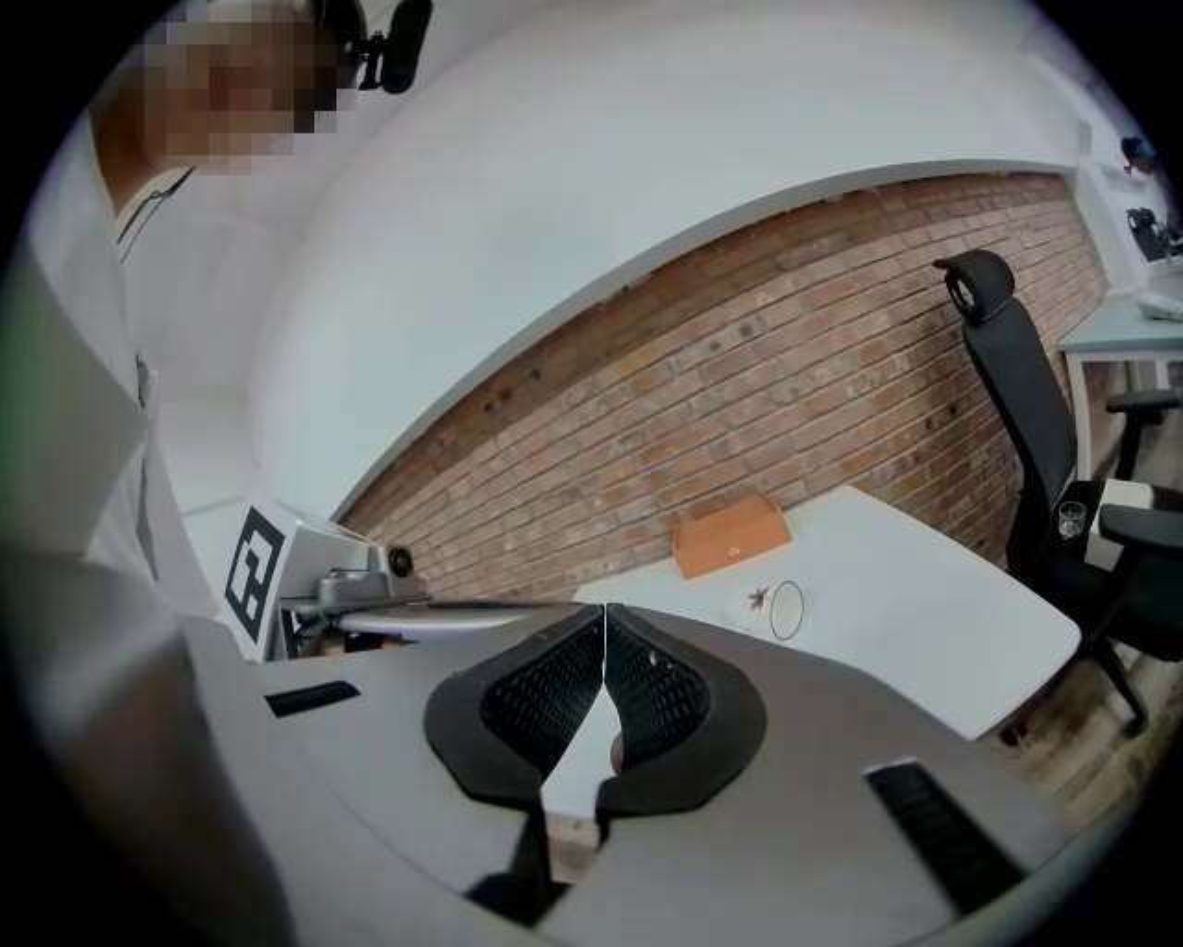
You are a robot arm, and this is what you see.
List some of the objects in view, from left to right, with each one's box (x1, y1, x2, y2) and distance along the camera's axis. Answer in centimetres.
- orange box: [673, 494, 791, 579], 52.5 cm
- clear glass cup: [769, 581, 804, 640], 30.7 cm

